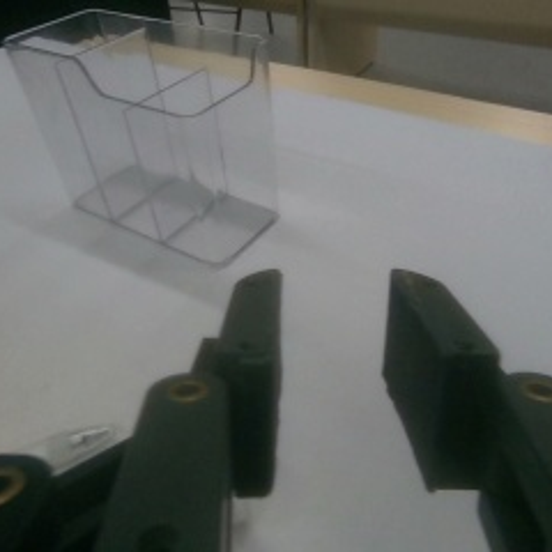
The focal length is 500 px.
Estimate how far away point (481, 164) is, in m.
0.331
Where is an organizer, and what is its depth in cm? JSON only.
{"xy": [148, 139], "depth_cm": 24.1}
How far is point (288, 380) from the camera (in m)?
0.214
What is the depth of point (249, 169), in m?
0.272
